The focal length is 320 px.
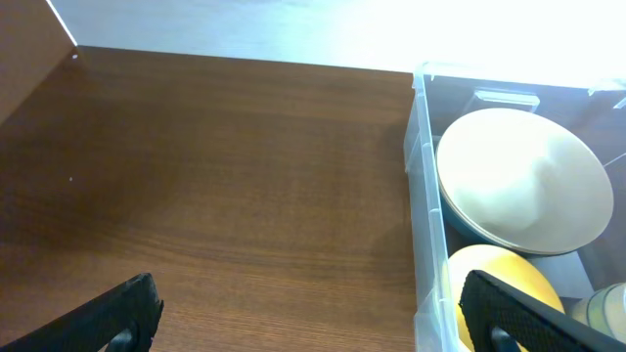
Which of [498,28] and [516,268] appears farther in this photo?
[498,28]

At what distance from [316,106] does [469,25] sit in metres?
0.295

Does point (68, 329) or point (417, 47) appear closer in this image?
point (68, 329)

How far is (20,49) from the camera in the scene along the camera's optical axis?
540mm

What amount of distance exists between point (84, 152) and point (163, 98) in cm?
15.4

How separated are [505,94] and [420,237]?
23.6 centimetres

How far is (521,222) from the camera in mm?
410

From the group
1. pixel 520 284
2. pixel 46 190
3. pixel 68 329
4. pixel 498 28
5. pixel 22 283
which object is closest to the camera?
pixel 68 329

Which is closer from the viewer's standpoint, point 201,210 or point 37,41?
point 201,210

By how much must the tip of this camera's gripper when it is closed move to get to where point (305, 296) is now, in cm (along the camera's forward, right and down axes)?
(28.0, -0.9, 10.8)

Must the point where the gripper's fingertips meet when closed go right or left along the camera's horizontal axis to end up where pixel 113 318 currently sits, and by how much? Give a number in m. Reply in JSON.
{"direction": "left", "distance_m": 0.046}

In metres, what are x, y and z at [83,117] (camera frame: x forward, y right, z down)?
(0.531, -0.390, -0.100)

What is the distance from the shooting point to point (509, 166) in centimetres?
45.2

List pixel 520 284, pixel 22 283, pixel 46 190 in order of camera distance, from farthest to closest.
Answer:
pixel 46 190 → pixel 22 283 → pixel 520 284

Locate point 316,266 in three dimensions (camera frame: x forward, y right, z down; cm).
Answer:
(39.6, 0.3, 11.2)

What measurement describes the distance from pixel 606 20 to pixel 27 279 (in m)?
0.905

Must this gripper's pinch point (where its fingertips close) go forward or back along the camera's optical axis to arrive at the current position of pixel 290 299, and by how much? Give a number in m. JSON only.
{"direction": "forward", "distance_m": 0.277}

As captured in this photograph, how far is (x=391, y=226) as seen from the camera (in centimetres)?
43.1

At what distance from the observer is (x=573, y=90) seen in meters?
0.419

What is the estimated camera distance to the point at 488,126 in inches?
17.42

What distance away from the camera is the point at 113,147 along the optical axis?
49.7cm

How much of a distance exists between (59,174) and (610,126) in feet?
2.548

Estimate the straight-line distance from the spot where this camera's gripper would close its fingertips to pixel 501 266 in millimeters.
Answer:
321

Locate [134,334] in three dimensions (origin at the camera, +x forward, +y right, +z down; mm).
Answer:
(83, -47, 42)

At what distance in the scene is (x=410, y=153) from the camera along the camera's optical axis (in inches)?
17.75

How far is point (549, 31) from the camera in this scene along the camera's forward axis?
1.749 ft

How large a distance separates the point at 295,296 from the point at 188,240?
0.520 feet
